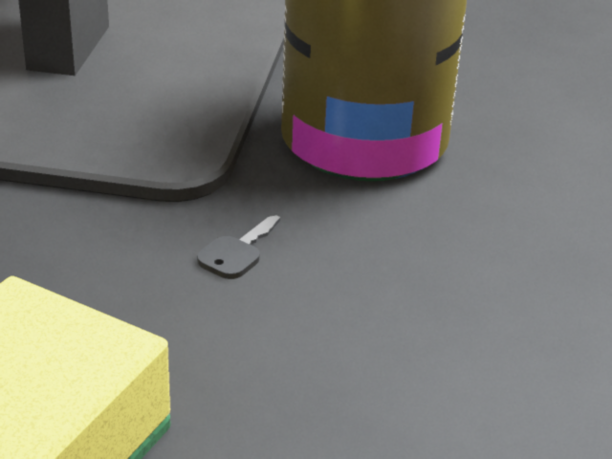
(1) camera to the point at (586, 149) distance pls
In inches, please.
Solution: 22.5 inches
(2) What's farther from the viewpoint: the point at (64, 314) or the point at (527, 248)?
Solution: The point at (527, 248)
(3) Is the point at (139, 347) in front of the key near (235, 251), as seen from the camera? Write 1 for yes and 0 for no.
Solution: 1
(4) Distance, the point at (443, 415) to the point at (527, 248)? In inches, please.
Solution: 4.3 inches
